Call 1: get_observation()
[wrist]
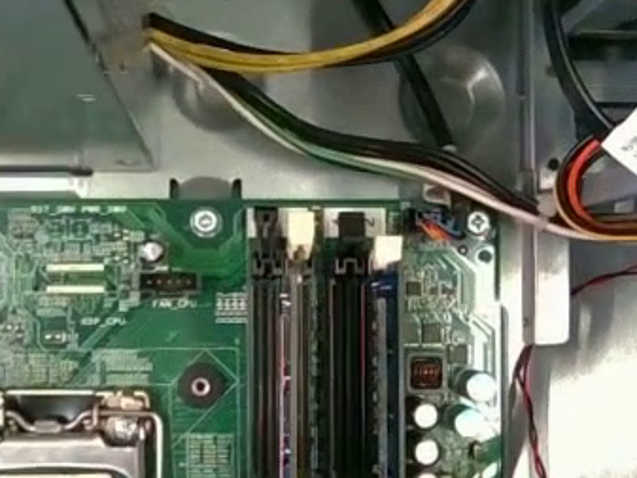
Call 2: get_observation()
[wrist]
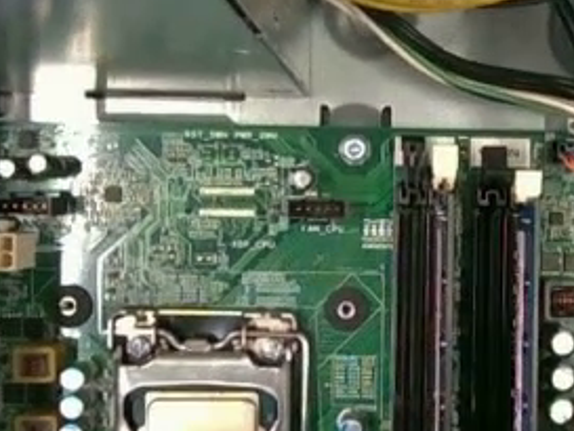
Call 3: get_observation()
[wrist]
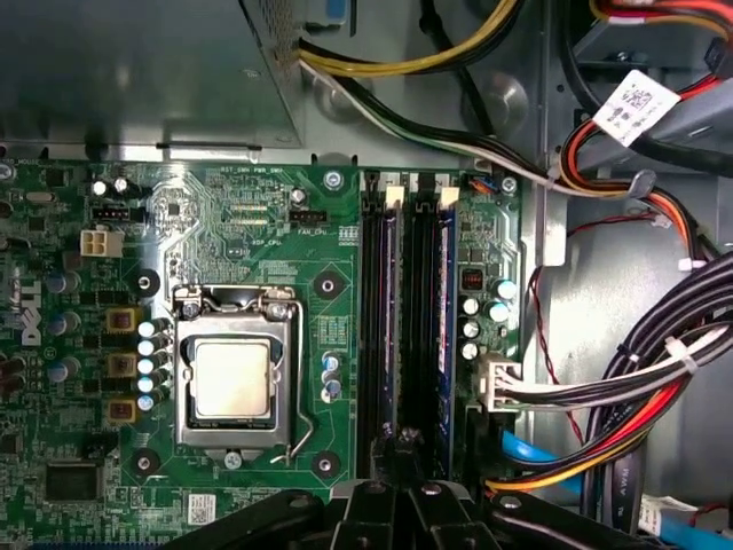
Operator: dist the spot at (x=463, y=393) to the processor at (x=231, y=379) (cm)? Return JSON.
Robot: {"value_cm": 9.4}
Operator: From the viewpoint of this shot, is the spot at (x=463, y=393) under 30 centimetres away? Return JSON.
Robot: {"value": true}
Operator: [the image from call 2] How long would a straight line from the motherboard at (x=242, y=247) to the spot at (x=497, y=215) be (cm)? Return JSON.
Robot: {"value_cm": 6.9}
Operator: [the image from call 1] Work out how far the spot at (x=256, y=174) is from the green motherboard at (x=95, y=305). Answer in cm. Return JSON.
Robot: {"value_cm": 5.7}
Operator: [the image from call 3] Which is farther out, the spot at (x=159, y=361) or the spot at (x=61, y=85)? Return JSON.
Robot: {"value": "spot at (x=159, y=361)"}
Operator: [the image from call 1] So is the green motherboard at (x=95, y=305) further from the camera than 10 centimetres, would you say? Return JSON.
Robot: {"value": true}
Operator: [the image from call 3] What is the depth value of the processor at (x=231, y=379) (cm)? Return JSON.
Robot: {"value_cm": 18.2}
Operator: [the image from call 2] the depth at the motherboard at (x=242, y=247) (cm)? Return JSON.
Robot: {"value_cm": 23.1}
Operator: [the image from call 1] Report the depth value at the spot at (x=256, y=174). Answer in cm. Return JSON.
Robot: {"value_cm": 21.0}
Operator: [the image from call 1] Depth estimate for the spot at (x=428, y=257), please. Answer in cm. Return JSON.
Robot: {"value_cm": 20.5}
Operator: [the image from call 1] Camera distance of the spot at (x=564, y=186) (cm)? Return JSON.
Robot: {"value_cm": 18.6}
